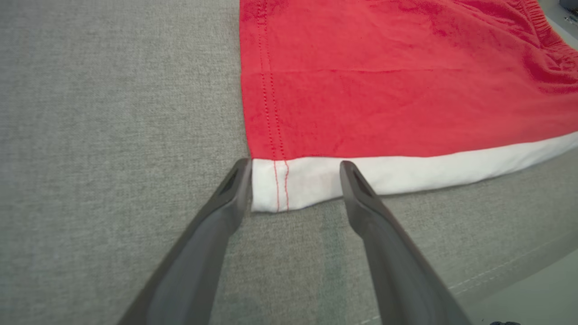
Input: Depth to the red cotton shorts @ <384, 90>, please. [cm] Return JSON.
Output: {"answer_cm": 14.4}
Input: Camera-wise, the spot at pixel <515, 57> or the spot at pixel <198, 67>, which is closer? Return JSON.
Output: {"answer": "spot at pixel <198, 67>"}
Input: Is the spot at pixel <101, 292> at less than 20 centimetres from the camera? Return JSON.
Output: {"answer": true}
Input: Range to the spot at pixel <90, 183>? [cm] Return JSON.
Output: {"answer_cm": 9.0}
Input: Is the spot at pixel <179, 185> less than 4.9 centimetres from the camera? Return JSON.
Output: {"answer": false}
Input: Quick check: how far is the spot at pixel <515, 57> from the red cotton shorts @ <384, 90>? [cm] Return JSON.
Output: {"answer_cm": 15.0}
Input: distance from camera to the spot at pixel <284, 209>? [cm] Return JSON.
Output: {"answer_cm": 10.3}
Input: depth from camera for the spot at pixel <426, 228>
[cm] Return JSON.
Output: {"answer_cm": 11.8}
